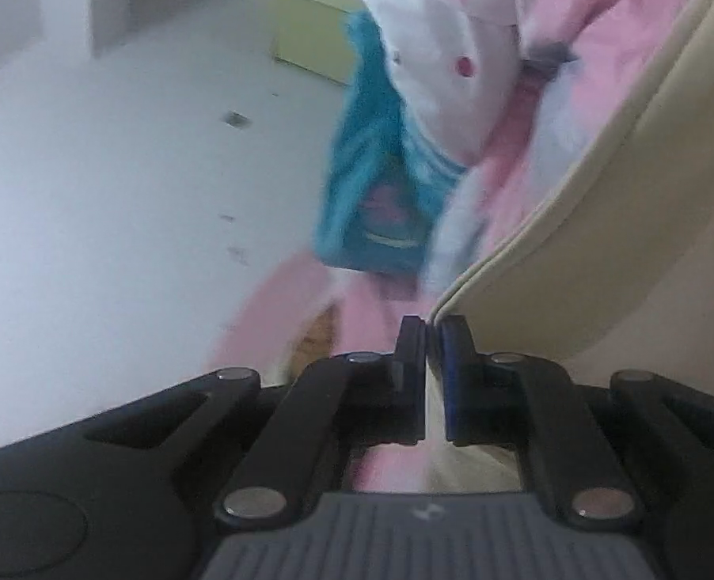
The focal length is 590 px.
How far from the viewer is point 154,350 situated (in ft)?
4.51

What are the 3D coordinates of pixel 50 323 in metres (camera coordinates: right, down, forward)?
(-0.776, 0.108, 1.354)

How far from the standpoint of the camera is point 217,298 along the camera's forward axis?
149.6cm

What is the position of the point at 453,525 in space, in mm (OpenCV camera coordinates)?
(10, 26, 60)

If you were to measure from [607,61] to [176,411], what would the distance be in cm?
35.7

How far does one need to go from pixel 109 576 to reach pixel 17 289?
1572 millimetres

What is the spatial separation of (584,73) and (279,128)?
1782 millimetres

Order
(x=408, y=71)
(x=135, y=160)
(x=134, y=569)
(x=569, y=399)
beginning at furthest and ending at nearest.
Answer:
(x=135, y=160) > (x=408, y=71) > (x=569, y=399) > (x=134, y=569)

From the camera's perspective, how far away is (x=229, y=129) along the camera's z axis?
1.97 m

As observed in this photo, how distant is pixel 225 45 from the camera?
2290mm

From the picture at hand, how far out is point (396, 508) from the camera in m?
0.06

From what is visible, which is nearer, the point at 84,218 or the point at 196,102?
the point at 84,218

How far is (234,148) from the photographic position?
1.92 m

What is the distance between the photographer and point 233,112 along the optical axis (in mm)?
2027

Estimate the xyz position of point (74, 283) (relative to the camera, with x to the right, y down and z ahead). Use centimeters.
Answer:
(-75.0, 0.6, 144.1)

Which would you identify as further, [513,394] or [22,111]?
[22,111]

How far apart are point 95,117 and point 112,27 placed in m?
0.64

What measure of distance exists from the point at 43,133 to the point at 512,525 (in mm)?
2038

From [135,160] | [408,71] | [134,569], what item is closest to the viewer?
[134,569]

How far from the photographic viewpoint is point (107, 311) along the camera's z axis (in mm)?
1427

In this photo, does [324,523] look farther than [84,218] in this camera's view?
No

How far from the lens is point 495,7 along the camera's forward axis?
18.79 inches

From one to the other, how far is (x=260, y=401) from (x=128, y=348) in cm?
140.4
